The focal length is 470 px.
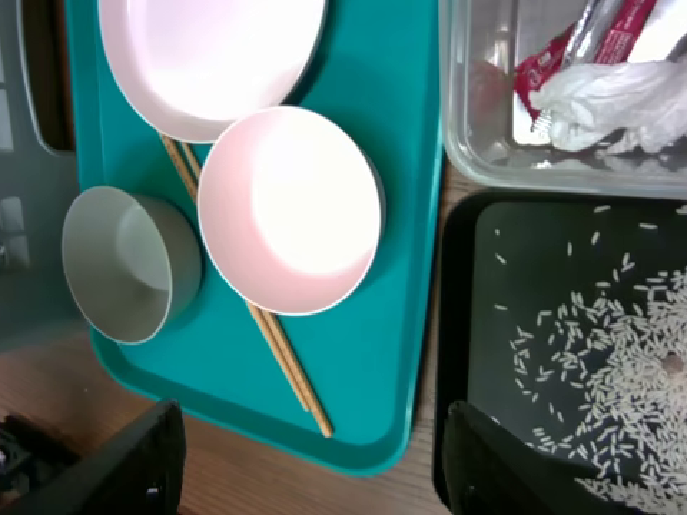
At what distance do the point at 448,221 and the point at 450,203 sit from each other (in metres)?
0.035

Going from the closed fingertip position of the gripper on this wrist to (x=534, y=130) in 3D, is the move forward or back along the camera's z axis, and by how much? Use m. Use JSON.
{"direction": "forward", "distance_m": 0.134}

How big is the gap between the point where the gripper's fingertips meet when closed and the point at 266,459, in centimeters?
31.1

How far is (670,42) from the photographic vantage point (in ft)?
0.674

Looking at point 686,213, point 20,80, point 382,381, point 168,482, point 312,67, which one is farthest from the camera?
point 20,80

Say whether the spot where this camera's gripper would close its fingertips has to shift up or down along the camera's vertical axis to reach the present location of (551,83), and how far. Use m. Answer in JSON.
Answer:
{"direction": "up", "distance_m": 0.107}

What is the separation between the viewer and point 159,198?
362 mm

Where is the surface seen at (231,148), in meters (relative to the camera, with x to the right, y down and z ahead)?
(-0.068, -0.066, 0.276)

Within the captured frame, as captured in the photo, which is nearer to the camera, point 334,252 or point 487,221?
point 487,221

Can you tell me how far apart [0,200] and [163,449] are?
1.196 ft

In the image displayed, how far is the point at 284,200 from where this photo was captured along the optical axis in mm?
304

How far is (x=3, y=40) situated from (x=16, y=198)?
0.394 ft

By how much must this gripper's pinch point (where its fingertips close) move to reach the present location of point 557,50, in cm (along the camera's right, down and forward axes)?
(10.3, -12.8, 12.0)

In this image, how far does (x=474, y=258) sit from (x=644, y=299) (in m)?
0.084

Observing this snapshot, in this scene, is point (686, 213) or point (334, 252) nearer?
point (686, 213)

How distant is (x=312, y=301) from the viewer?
0.920 feet

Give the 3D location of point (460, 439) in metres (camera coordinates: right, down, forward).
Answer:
(0.021, 0.034, 0.087)

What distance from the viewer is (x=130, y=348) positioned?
0.412 metres

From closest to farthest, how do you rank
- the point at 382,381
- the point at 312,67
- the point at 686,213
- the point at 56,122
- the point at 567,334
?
1. the point at 686,213
2. the point at 567,334
3. the point at 312,67
4. the point at 382,381
5. the point at 56,122

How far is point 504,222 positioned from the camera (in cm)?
26.0

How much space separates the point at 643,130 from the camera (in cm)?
19.3

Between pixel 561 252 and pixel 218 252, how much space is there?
0.198m

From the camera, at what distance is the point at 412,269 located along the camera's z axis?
0.287 metres

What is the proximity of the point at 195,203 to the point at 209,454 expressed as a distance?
0.220 m

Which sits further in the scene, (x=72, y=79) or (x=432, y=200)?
(x=72, y=79)

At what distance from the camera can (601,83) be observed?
195 mm

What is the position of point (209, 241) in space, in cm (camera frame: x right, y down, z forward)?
(-8.5, -1.0, 28.8)
